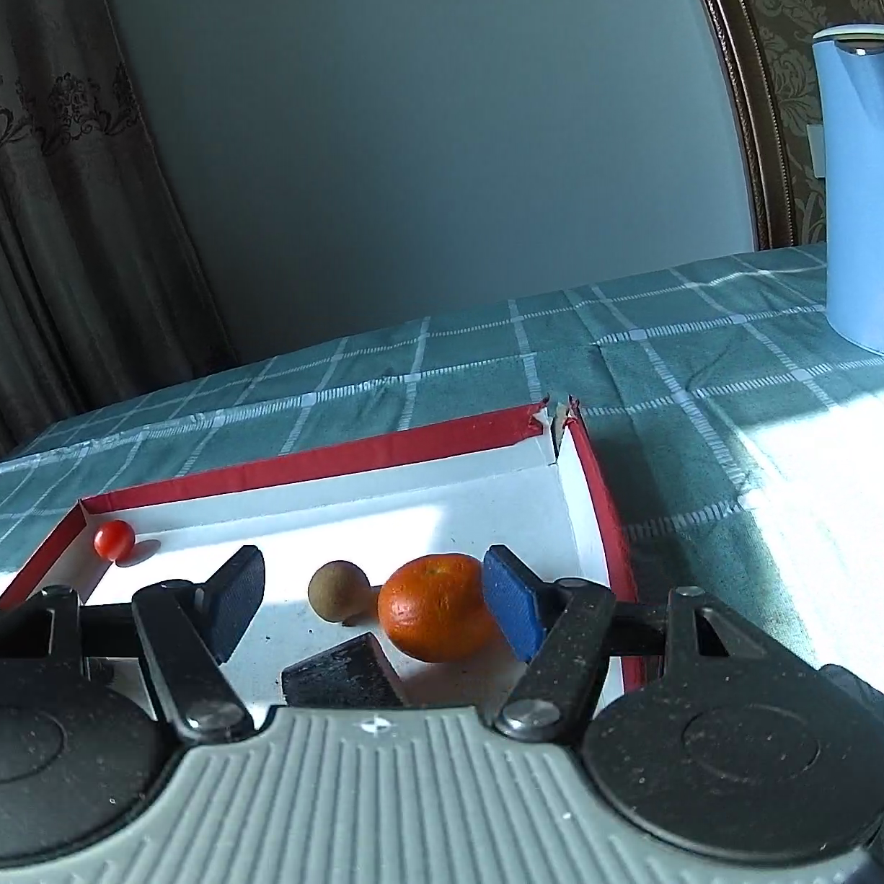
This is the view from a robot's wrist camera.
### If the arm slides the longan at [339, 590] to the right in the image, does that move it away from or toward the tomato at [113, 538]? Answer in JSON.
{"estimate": "away from"}

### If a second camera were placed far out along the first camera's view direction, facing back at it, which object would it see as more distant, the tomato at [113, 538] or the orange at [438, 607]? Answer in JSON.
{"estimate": "the orange"}

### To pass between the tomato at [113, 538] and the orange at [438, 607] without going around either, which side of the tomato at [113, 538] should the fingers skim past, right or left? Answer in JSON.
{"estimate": "right"}

